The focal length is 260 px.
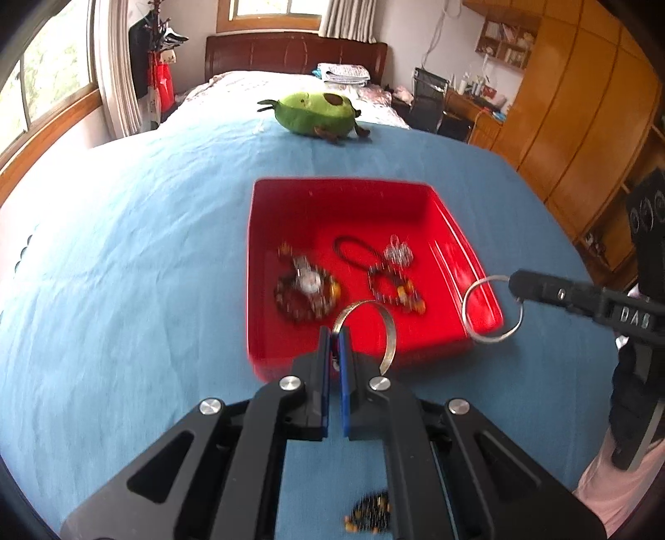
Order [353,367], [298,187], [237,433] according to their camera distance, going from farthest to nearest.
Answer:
1. [298,187]
2. [353,367]
3. [237,433]

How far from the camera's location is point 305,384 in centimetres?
8.2

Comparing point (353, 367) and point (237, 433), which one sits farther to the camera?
point (353, 367)

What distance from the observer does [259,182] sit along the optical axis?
294mm

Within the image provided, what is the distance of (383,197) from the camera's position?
354 mm

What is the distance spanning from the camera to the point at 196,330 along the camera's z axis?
0.239 m

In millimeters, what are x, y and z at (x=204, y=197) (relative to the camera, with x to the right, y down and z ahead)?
(-206, -121, 358)

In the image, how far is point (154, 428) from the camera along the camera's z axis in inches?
6.65

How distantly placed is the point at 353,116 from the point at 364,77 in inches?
73.96

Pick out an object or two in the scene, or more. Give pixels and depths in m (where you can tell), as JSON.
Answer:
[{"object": "plush avocado", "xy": [316, 112], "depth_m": 0.465}, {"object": "loose bead bracelet", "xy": [370, 515]}, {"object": "black cord", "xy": [353, 249]}, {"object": "blue bedspread", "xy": [125, 270], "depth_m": 0.261}, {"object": "flat silver bangle", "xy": [385, 328]}, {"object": "thin silver ring", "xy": [493, 310]}]

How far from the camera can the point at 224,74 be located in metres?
1.659

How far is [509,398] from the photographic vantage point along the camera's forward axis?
0.240 m

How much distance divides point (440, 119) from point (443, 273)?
2.141 metres

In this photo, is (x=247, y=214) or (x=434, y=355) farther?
(x=247, y=214)

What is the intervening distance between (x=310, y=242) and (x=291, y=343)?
14.1cm

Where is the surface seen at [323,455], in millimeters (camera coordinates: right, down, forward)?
(-9, 168, 191)

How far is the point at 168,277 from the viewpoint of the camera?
0.881 feet

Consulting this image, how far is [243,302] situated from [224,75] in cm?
248.4
